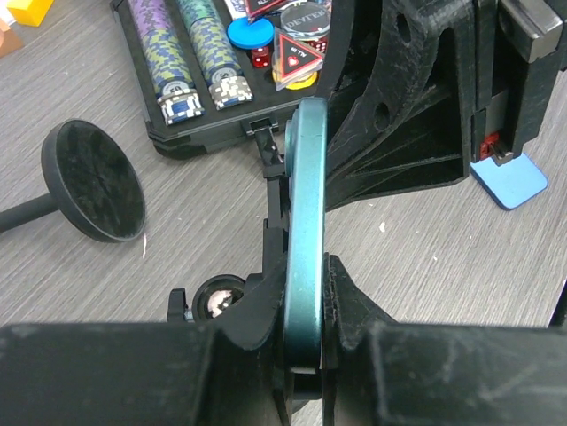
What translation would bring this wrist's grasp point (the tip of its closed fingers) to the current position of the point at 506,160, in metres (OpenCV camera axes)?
(0.085, -0.041, 0.003)

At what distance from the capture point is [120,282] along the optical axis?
0.374 meters

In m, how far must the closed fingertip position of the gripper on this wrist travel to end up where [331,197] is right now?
0.039

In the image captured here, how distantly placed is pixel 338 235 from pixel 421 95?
0.288m

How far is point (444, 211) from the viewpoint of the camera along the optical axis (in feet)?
1.341

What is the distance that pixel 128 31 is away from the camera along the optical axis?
16.66 inches

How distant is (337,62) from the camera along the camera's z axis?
0.141 meters

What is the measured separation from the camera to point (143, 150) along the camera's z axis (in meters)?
0.430

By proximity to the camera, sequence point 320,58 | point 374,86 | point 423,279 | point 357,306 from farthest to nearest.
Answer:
1. point 320,58
2. point 423,279
3. point 374,86
4. point 357,306

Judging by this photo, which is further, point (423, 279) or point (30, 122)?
point (30, 122)

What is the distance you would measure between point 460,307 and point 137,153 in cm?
37.5

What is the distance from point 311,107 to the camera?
99 mm

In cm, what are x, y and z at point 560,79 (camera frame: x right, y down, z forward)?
(37.7, -18.2, 49.0)

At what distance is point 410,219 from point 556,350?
39.0cm

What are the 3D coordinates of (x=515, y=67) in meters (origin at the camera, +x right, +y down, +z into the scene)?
(0.068, -0.043, 0.106)

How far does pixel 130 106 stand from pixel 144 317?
0.790 ft

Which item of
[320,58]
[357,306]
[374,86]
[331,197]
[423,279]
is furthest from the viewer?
[320,58]

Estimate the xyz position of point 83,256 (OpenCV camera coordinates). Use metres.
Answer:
(-0.192, 0.042, 0.383)

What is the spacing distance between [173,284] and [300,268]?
1.032ft

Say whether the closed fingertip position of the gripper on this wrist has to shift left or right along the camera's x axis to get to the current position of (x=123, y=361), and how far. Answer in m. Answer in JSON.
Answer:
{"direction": "left", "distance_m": 0.022}

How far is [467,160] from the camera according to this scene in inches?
5.88

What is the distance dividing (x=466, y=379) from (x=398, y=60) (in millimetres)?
94

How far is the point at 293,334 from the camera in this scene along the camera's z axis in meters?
0.082

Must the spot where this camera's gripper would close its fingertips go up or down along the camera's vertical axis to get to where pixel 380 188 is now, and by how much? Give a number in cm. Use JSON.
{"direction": "up", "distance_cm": 3.0}

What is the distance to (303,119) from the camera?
0.098 meters

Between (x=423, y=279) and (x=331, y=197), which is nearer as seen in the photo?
(x=331, y=197)

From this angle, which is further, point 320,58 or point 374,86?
point 320,58
